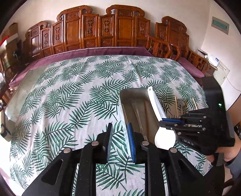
Which object, the spot at (x=137, y=38) or the ladle @ (x=164, y=138), has more distance to the camera? Answer in a sentence.
That's the spot at (x=137, y=38).
How far does the spot at (x=67, y=108) lie from the point of view of this shot? Round it. Tell me briefly.
About 29 cm from the camera.
Guess how far the spot at (x=102, y=87) is from the lens. Round it. Answer in a sentence.
I'd estimate 37 cm.
What's the range from the camera to the spot at (x=54, y=133)? Round it. Tell me briefly.
Looks like 23 cm.
Between the spot at (x=195, y=71) and the ladle @ (x=164, y=138), how far is it? Round it. Tell me briefly.
Estimated: 122 cm.
From this vantage point, how far off is the spot at (x=161, y=57)? Round it. Answer in a sentence.
The spot at (x=161, y=57) sits about 83 cm away.
